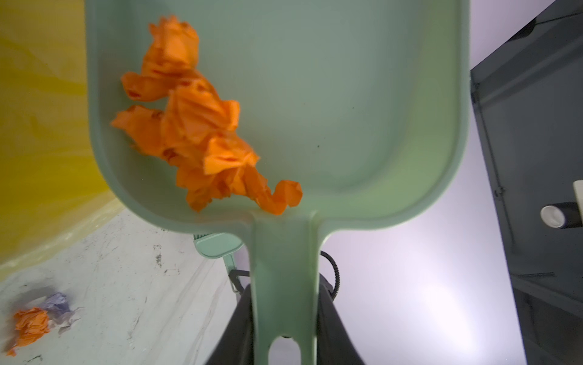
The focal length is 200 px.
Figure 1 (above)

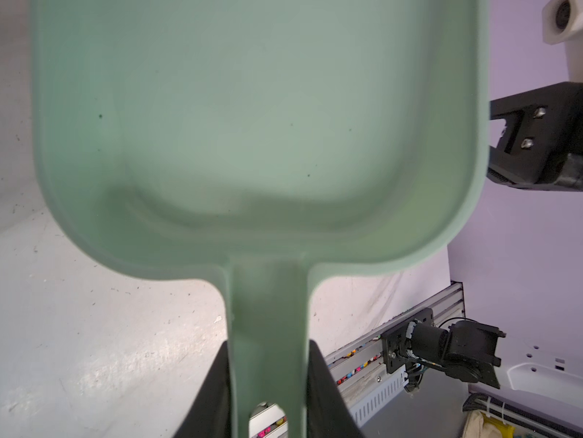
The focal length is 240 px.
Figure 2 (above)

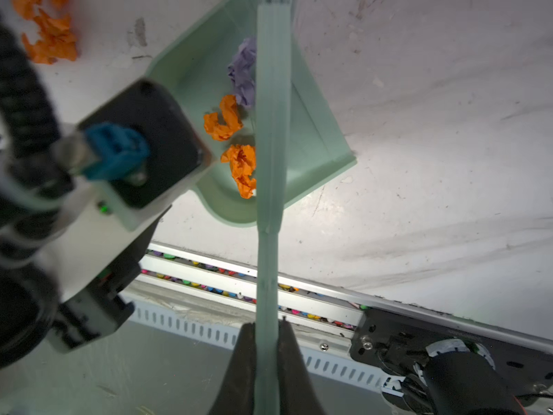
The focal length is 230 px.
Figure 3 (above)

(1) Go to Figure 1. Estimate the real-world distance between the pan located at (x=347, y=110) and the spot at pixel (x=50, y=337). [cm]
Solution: A string stretched from the pan located at (x=347, y=110) to the spot at pixel (x=50, y=337) would measure 44.0 cm.
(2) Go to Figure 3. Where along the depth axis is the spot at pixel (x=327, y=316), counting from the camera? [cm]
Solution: By my estimate, the spot at pixel (x=327, y=316) is 27.3 cm from the camera.
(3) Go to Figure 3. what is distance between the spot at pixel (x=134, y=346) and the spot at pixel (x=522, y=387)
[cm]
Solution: Measured in 3D, the distance from the spot at pixel (x=134, y=346) to the spot at pixel (x=522, y=387) is 47.3 cm.
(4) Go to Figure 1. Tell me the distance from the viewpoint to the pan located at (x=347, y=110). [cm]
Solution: The depth at the pan located at (x=347, y=110) is 9.9 cm.
